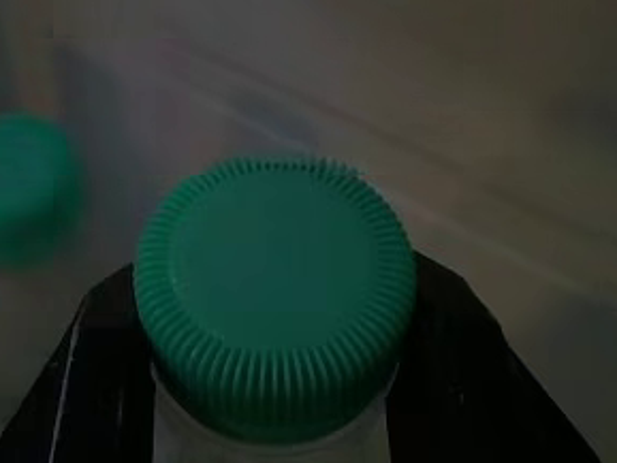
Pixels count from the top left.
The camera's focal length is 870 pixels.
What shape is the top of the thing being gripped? Round and flat
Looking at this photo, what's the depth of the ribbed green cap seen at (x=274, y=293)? 8.6 cm
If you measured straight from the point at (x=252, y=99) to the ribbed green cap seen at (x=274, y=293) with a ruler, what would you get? 18.0 cm
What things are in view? A ribbed green cap on a pale or translucent container between two dark gripper fingers, and a blurry green round object at the left, against a dim, blurry background.
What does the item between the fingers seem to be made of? Its green top seems to be made of plastic.
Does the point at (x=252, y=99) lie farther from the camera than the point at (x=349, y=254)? yes
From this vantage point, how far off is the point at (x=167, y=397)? 9.1 cm
